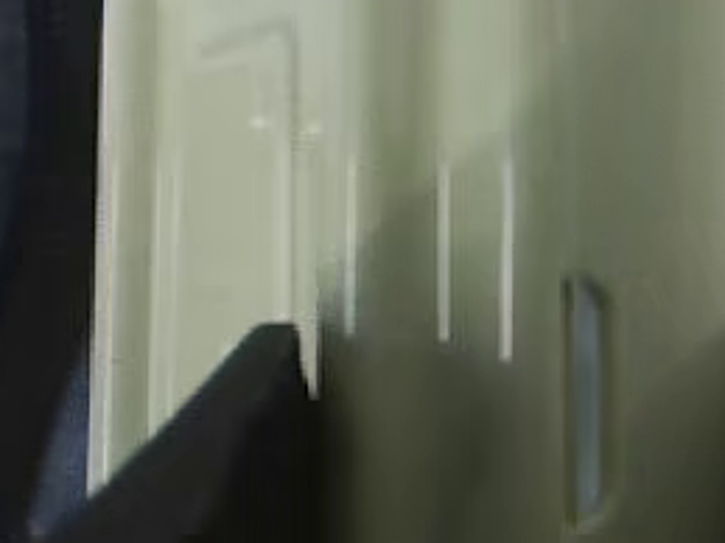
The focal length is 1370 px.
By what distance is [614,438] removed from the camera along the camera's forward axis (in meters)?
0.107

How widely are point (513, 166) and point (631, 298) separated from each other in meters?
0.014

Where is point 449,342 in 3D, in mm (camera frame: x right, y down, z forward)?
(7, 6, 110)

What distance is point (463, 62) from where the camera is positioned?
0.360 ft

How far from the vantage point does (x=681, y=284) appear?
106 mm

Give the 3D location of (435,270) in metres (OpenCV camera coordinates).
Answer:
(0.006, 0.000, 0.111)

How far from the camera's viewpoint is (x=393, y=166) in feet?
0.372

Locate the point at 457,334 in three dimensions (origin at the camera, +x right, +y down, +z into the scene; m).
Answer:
(0.008, 0.005, 0.110)

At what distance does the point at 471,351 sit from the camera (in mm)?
109

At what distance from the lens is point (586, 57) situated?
0.104m

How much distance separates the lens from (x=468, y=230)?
0.109 metres

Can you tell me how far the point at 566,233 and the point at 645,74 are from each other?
1.4 cm

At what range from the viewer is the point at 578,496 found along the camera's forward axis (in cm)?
10.8

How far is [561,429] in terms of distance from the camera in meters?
0.107

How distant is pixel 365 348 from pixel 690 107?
0.033 m
